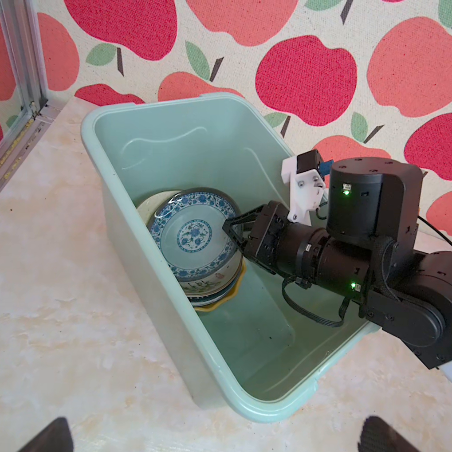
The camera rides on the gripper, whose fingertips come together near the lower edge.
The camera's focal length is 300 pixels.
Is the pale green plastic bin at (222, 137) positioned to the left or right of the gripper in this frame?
right
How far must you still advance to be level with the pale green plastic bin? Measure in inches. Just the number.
17.4
